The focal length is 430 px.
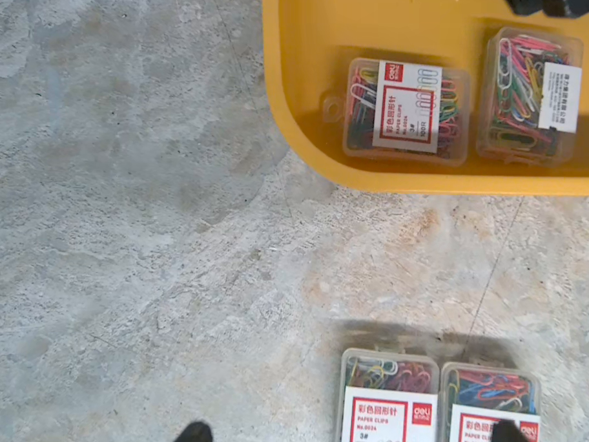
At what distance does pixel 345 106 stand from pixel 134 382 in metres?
0.186

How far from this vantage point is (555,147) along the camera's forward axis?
22.6 centimetres

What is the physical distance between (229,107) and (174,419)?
169mm

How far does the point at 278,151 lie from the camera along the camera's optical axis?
0.263 m

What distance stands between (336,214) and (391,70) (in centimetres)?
8.3

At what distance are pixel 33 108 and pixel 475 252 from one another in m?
0.275

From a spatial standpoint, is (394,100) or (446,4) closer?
(394,100)

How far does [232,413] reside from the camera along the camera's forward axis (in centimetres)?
25.6

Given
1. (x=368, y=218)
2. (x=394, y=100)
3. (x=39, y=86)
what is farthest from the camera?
(x=39, y=86)

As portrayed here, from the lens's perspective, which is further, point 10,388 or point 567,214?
point 10,388

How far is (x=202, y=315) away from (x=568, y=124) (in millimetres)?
231

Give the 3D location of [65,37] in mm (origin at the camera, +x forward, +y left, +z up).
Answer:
(278, 136, 105)

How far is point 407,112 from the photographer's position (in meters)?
0.232

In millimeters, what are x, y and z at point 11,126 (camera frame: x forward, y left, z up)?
(277, 164, 53)

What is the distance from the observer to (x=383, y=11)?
10.27 inches

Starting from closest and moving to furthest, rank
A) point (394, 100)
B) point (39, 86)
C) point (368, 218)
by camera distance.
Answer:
point (394, 100)
point (368, 218)
point (39, 86)

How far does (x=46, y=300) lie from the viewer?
10.59 inches

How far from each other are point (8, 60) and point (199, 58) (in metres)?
0.113

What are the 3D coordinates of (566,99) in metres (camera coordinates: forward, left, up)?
(0.224, -0.154, 0.064)

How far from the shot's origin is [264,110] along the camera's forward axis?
0.868 feet

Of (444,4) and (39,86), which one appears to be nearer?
(444,4)

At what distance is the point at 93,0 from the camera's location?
0.911 ft

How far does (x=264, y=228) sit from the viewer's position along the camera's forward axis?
10.26 inches
